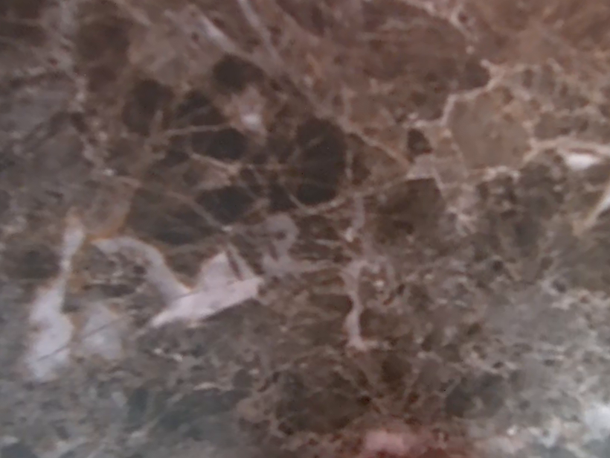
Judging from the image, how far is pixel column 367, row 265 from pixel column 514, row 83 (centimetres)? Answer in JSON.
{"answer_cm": 3.9}
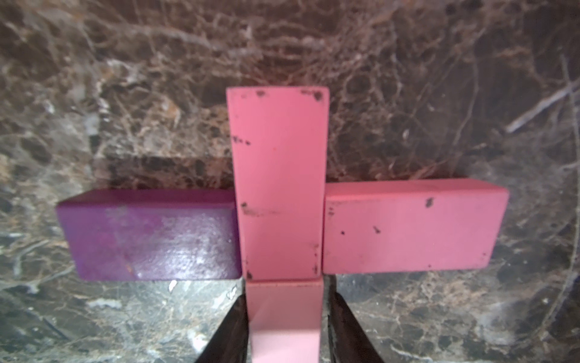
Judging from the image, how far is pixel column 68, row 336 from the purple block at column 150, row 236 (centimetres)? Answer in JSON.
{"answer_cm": 8.9}
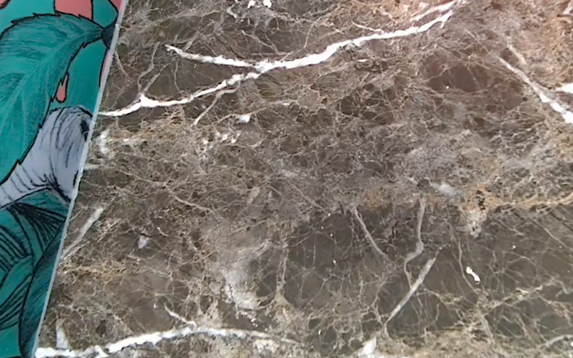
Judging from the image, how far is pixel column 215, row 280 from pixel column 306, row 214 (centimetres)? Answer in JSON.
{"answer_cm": 7.0}
